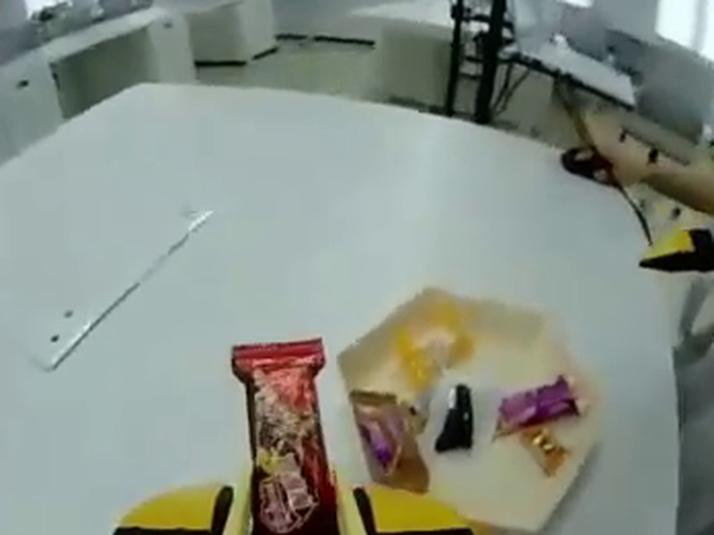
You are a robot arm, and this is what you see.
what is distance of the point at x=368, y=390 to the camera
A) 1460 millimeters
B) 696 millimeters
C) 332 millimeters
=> C)
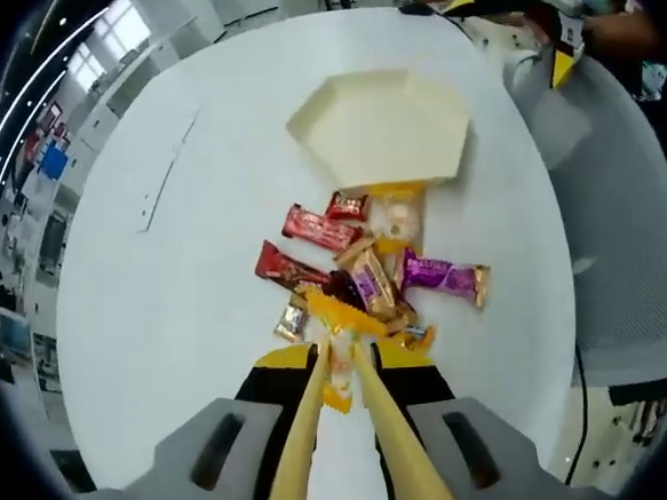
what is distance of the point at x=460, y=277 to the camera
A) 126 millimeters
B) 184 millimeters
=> B)
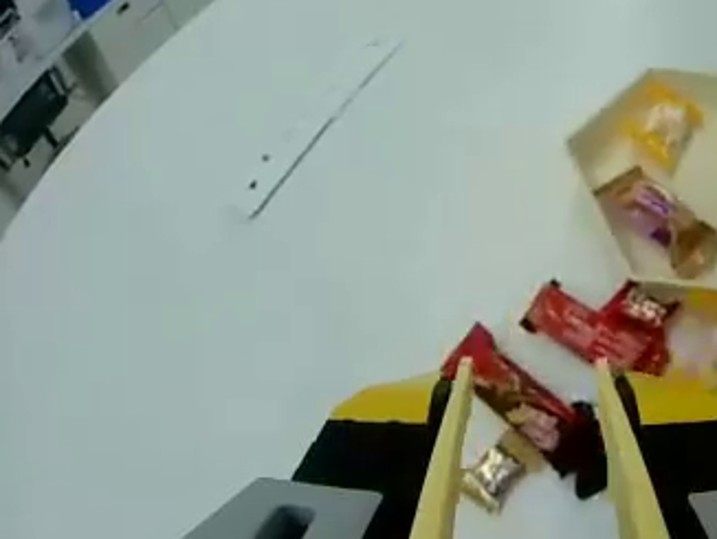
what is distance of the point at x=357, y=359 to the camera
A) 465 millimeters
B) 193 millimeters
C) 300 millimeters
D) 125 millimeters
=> C)
